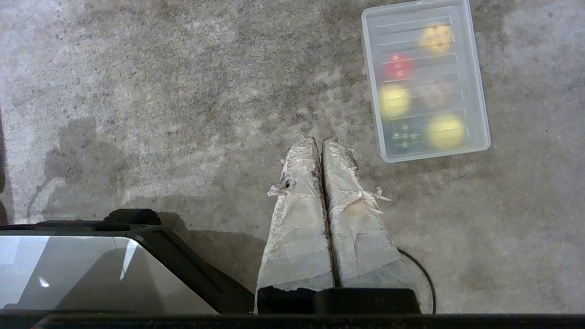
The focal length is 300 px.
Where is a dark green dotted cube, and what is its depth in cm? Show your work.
Pixel: (404, 135)
Opposite edges: (391, 149), (410, 127)
Size in pixels = √((410 - 391)² + (149 - 127)²) = 29 px
True size ≈ 5.3 cm
Distance from the camera = focal length · true size / size in pixels = 300 · 5.3 / 29 = 54.8 cm
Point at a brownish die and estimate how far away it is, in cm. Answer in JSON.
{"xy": [434, 93], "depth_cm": 52.9}
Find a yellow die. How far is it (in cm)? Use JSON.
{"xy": [435, 39], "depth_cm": 52.7}
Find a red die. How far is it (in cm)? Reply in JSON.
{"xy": [397, 66], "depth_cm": 53.2}
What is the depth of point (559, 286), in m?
0.569
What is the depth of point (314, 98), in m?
0.597
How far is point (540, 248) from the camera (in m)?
0.571
